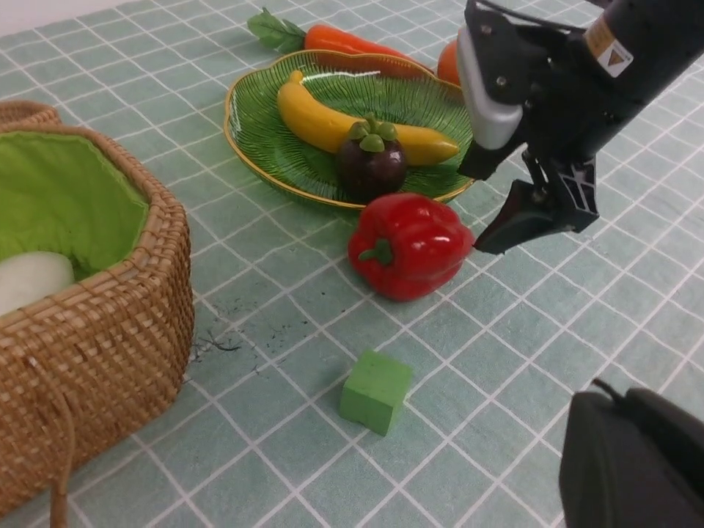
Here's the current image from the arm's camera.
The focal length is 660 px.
Question: What distance separates point (643,422) from the camera?
Answer: 10.2 cm.

Question: is point (125,421) further away than 26 cm from cam
Answer: Yes.

Question: What's the depth of point (485,499) in this frame?
Answer: 41.1 cm.

Question: Which of these two is further from the camera: point (665,416), point (315,494)?
Answer: Point (315,494).

Question: Taking 100 cm as the threshold, is point (416,255) beyond it from the camera?
Answer: No.

Question: How far into the scene is point (260,131), counting from the camera?
Answer: 61.9 cm.

